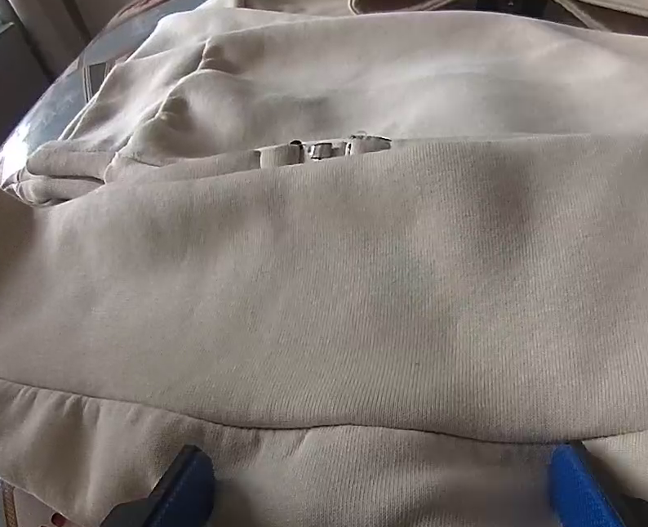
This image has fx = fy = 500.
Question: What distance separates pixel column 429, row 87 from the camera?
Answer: 20.9 centimetres

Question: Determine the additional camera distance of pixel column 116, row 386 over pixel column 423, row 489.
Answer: 4.2 centimetres

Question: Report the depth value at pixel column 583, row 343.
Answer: 10.9 centimetres

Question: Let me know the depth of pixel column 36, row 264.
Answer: 19.3 centimetres

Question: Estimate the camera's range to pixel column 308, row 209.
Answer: 15.4 centimetres

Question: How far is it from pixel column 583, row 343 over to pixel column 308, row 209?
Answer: 8.9 centimetres

